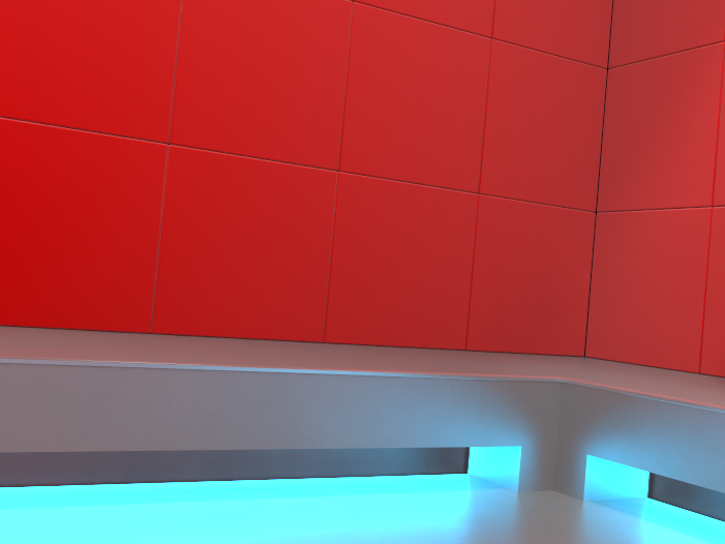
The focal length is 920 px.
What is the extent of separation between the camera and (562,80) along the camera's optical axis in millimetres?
3053

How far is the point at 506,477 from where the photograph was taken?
203 centimetres

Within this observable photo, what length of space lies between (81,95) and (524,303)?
1.51 metres

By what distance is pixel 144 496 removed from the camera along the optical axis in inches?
66.5

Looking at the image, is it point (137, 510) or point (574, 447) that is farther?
point (574, 447)

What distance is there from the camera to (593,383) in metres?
1.97

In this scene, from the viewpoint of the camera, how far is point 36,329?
224cm

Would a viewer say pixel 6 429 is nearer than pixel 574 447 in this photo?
Yes

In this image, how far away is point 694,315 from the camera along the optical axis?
2.72 meters

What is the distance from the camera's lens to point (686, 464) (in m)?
1.72

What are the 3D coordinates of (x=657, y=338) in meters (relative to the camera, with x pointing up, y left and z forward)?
(-0.21, -0.92, 2.84)

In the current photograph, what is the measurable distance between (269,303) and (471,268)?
0.69 metres

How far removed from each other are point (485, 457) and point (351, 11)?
53.2 inches

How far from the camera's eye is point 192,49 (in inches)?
96.5

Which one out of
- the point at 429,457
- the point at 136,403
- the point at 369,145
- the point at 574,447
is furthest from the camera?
the point at 369,145

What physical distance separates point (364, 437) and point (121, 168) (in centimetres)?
103

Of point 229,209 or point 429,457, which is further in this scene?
point 229,209

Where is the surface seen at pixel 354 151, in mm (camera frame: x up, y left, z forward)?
(353, 24, 2688)

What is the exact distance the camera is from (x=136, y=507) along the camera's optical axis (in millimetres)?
1611

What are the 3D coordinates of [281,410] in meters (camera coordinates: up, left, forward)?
(-0.26, 0.15, 1.73)

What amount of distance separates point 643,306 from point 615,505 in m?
1.10

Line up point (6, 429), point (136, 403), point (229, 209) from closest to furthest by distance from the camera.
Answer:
1. point (6, 429)
2. point (136, 403)
3. point (229, 209)

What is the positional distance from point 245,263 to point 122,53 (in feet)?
2.07
